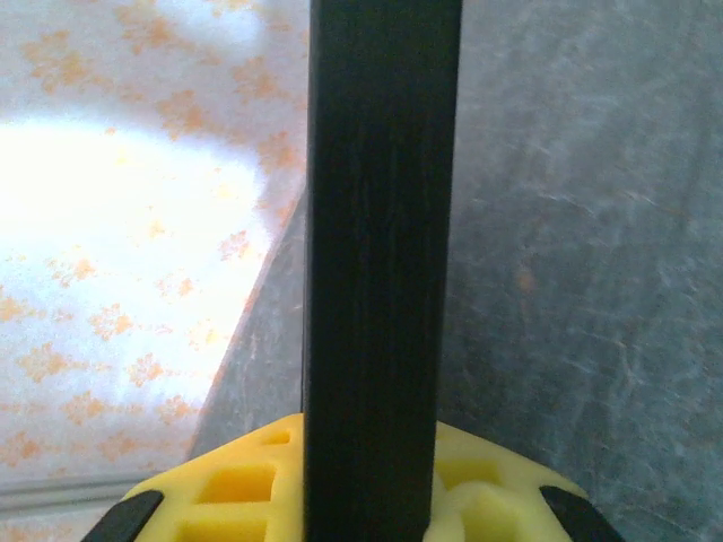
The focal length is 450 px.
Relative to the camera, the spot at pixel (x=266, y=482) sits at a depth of 7.3 cm.
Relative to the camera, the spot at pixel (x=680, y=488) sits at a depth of 22.2 cm.
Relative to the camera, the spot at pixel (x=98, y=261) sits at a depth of 53.8 cm.
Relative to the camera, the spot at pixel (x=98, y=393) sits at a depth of 61.8 cm.
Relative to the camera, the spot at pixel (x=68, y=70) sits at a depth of 44.1 cm.
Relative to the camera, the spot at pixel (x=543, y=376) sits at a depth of 28.7 cm.
